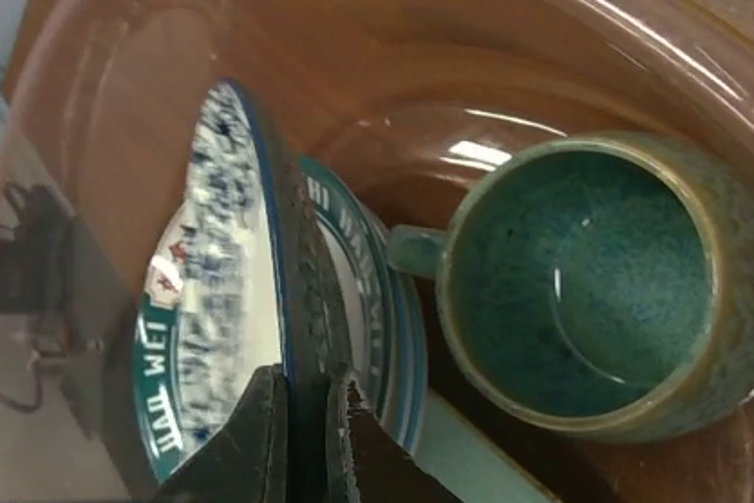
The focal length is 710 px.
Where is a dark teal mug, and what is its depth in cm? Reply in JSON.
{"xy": [617, 281], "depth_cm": 28.1}
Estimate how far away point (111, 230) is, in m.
0.39
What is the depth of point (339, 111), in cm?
39.7
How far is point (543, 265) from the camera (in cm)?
29.0
